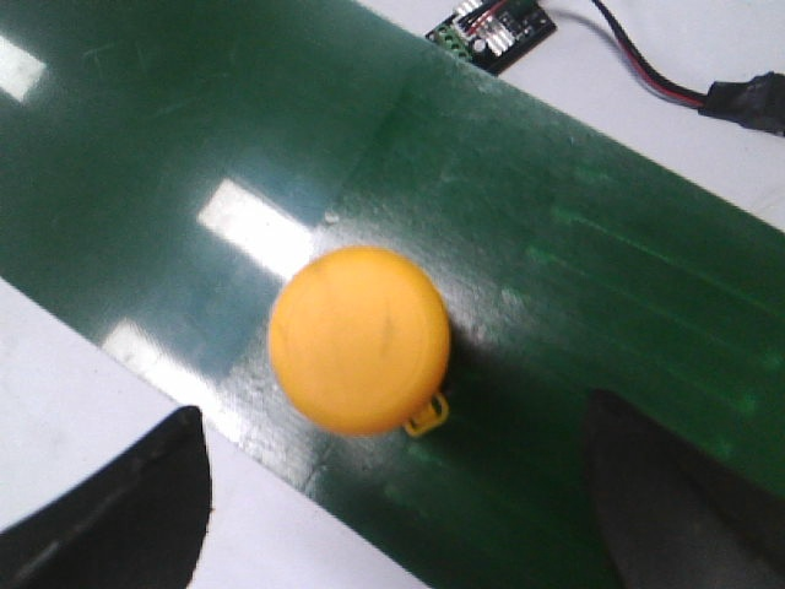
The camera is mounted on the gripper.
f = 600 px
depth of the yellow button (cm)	13
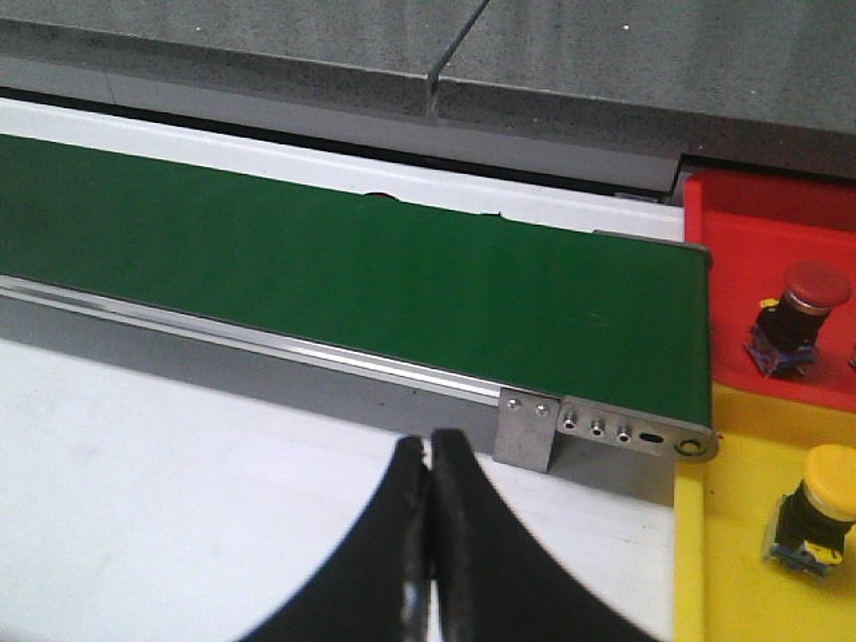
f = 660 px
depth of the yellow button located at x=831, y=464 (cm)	31
